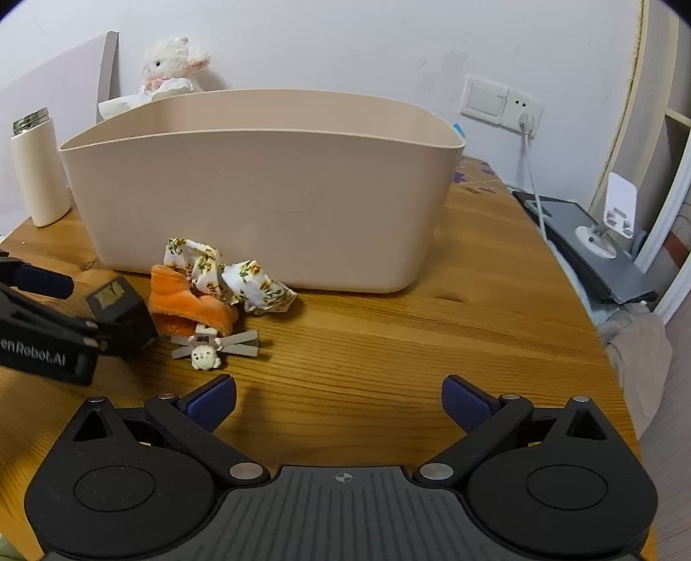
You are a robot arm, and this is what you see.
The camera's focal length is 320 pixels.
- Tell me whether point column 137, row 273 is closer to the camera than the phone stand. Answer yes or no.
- yes
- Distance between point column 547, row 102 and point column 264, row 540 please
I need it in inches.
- approximately 29.8 in
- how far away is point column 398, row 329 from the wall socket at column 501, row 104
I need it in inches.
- approximately 22.4 in
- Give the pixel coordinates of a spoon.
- not found
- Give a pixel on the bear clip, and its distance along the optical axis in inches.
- column 207, row 350, 6.6 in
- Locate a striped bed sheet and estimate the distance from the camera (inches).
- not visible
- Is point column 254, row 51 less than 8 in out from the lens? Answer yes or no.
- no
